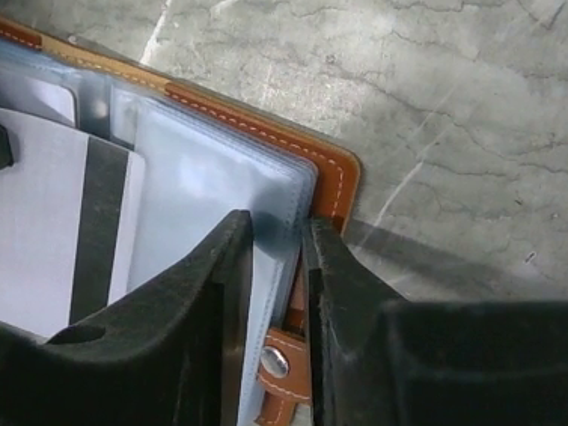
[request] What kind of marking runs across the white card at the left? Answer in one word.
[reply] Stripe
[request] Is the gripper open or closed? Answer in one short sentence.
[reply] The gripper is mostly closed, with a narrow gap between its fingertips.
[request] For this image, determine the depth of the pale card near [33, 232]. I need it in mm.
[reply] around 195 mm
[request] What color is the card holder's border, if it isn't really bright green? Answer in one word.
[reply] Brown
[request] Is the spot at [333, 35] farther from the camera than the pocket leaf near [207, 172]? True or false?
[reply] false
